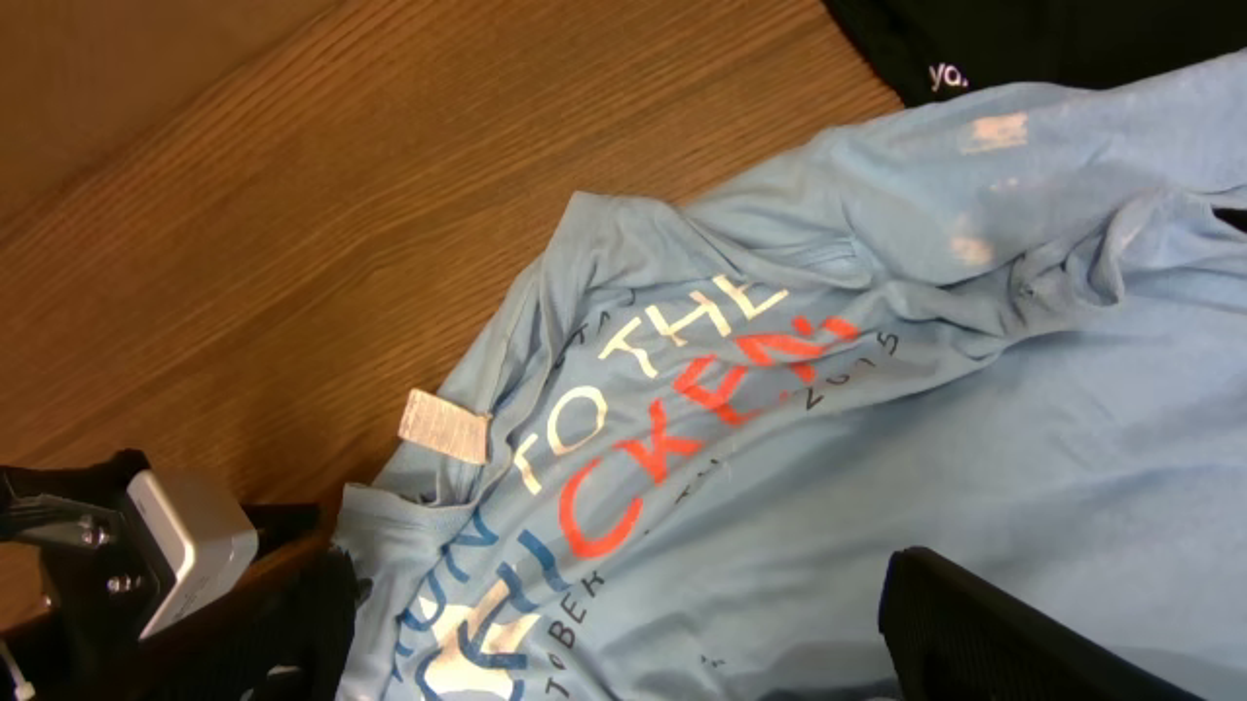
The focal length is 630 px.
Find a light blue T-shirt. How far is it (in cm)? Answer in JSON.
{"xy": [811, 372], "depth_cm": 29.9}
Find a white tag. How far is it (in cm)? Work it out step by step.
Position in the image: (443, 427)
Opposite edges: (438, 452), (456, 405)
Span in pixels = √((456 - 438)² + (452 - 405)²) = 50 px
Physical span ≈ 2.6 cm
Depth = focal length × physical span / span in pixels = 630 × 2.6 / 50 = 32.8 cm
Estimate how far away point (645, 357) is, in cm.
31.8
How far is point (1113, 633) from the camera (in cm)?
25.5
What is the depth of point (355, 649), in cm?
33.9
